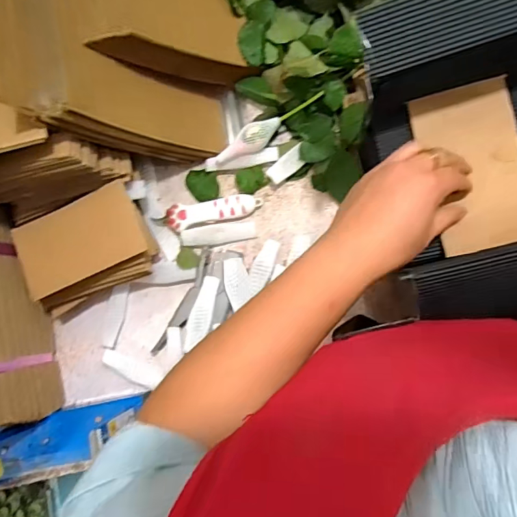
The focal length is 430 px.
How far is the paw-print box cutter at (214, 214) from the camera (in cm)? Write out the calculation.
Edges: (158, 220), (257, 198)
Actual size parallel to the image plane ~ 12.5 cm
Apparent size = sqrt((257 - 158)**2 + (220 - 198)**2) = 101 px
Depth = focal length * actual size / apparent size = 430 * 12.5 / 101 = 53.2 cm
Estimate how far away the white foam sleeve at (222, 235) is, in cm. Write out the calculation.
Edges: (180, 240), (256, 229)
Actual size parallel to the image plane ~ 9.1 cm
Apparent size = sqrt((256 - 180)**2 + (240 - 229)**2) = 77 px
Depth = focal length * actual size / apparent size = 430 * 9.1 / 77 = 50.8 cm
